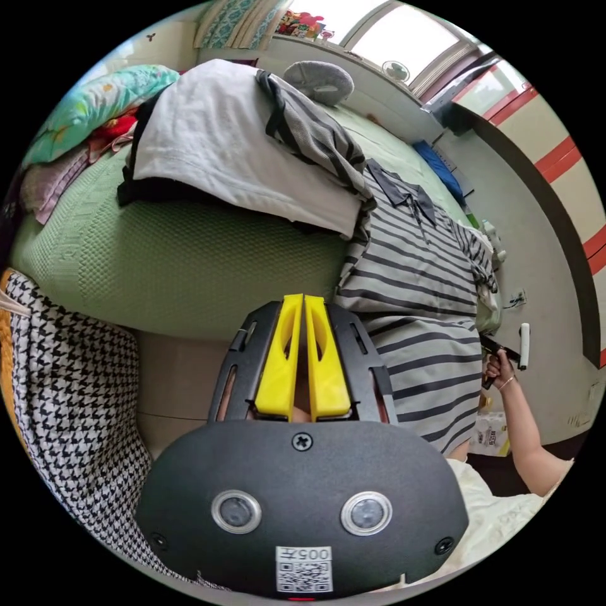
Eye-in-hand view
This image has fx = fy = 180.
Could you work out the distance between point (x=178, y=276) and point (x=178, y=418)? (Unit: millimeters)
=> I'd say 636mm.
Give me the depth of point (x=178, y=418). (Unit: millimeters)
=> It's 488mm away.
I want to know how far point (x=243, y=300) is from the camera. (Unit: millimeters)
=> 232mm, roughly.
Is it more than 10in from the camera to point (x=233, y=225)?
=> No
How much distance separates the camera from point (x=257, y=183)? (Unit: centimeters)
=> It's 15.4cm away.
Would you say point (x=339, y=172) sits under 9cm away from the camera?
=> No
